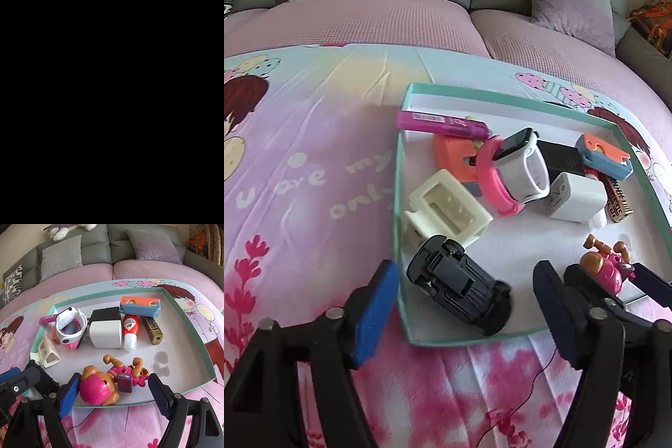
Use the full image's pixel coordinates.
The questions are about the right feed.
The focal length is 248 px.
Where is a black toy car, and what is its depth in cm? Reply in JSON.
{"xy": [458, 288], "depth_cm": 13.4}
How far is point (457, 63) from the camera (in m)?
0.331
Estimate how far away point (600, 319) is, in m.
0.070
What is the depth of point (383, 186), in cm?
19.4
